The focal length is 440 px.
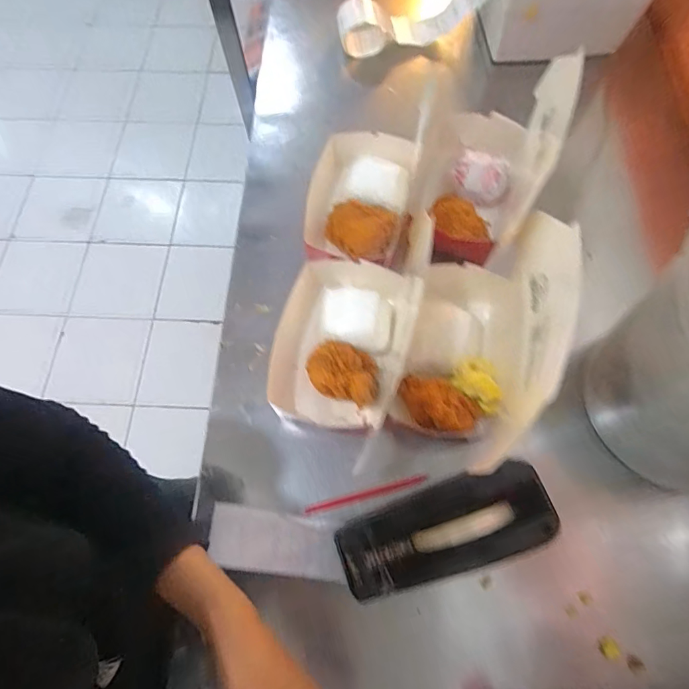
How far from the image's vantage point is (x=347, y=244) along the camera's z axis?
1.907ft

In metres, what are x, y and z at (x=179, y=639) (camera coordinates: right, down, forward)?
(-0.163, 0.291, 0.431)

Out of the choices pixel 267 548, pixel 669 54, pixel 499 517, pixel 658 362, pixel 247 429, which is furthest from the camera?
pixel 669 54

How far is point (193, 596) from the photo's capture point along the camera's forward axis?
0.305m

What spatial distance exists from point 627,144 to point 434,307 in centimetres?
65.3

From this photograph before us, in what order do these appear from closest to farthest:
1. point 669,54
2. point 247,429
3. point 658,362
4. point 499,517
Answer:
point 499,517 < point 658,362 < point 247,429 < point 669,54

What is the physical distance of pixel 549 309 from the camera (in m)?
0.417

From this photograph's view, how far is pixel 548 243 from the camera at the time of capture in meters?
0.429

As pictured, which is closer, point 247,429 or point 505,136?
point 247,429

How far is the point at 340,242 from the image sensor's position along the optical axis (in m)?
0.585

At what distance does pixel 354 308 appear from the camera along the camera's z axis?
519 millimetres

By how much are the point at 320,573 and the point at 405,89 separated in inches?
30.63

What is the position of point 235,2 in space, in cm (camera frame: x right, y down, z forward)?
(-28.9, -90.6, 115.7)

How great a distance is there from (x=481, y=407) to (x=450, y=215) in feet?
0.809

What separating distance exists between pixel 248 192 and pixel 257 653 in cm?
55.0

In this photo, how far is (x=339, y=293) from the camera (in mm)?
533

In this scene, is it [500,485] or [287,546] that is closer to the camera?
[500,485]

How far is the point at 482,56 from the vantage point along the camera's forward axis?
74.1 centimetres

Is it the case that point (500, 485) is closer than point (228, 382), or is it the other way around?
point (500, 485)

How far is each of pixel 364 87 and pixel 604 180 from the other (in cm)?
51.2

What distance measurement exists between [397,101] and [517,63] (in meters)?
0.208

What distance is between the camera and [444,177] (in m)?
0.608

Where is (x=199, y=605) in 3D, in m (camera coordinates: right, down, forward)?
(-0.101, 0.181, 0.303)
